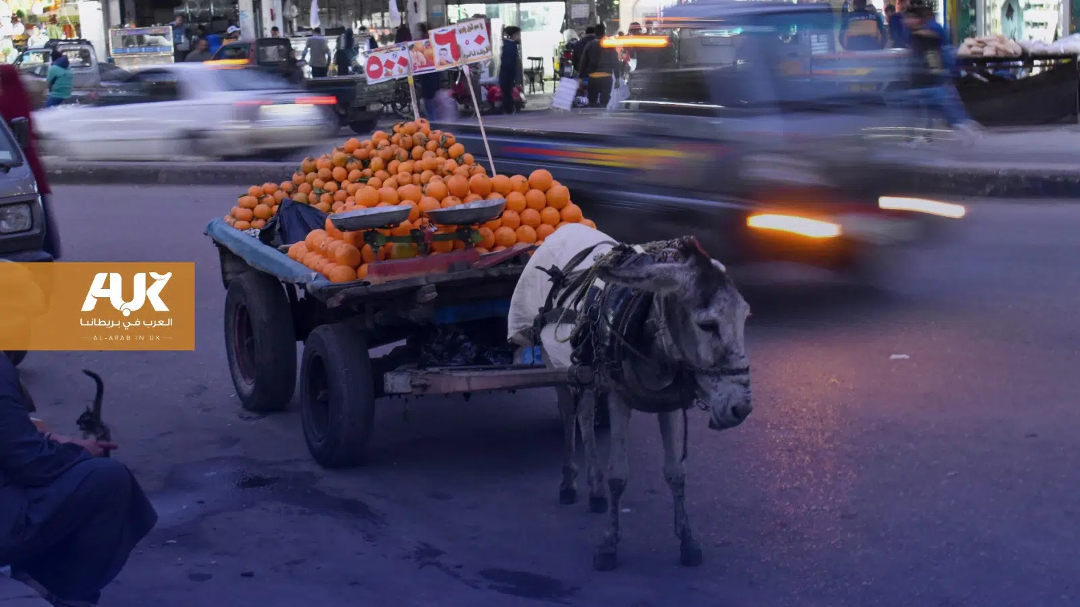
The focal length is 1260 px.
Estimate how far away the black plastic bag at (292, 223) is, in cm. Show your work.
Edge pixels: (262, 229), (322, 229)
True size ≈ 32.9 cm
Apparent size = 322 - 262 = 60 px
Distance from the camera = focal length · true size / apparent size = 1260 · 32.9 / 60 = 690.9 cm
